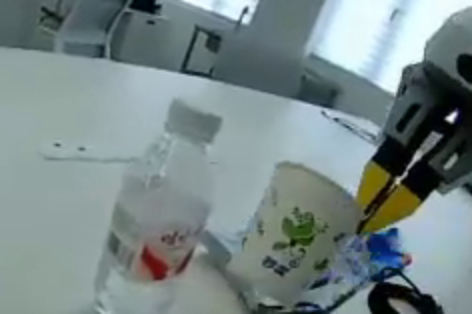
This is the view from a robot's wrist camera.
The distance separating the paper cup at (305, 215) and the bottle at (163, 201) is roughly 9cm.
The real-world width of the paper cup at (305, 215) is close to 6cm.
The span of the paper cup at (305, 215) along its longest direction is 8cm.
